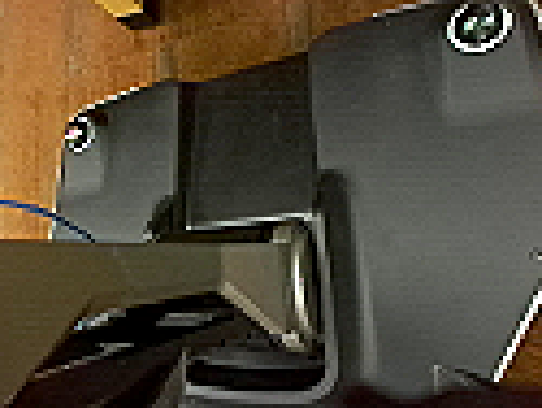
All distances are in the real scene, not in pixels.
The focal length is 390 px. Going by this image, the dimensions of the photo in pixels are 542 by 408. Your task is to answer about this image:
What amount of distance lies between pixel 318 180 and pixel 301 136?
0.266 ft

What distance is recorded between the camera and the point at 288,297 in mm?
321

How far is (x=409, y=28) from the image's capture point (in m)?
0.431

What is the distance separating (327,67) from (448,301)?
0.918 feet

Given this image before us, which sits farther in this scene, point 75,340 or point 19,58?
point 19,58

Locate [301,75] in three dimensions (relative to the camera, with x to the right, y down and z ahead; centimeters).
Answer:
(3.9, -16.6, 51.1)

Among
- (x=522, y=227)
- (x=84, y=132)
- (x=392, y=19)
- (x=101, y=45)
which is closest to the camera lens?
(x=522, y=227)

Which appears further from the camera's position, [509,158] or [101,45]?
[101,45]

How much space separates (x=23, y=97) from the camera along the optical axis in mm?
1082

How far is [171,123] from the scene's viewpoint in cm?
51.9

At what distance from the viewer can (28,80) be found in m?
1.081

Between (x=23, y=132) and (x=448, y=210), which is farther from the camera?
(x=23, y=132)

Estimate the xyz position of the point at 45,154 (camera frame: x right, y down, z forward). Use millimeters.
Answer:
(-609, -135, 1027)

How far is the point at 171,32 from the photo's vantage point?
2.927ft

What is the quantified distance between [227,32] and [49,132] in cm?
56.5

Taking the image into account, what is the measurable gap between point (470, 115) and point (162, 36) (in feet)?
2.427

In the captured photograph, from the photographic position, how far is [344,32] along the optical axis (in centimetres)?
45.9

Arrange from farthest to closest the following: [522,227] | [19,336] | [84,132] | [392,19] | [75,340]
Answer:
[84,132]
[392,19]
[522,227]
[75,340]
[19,336]

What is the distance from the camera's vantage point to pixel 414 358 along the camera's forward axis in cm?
35.6

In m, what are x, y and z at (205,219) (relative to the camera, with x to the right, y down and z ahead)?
(-0.084, 0.020, 0.499)

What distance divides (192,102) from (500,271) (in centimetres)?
43.2

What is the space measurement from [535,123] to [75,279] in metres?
0.400

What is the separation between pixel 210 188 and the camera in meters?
0.512
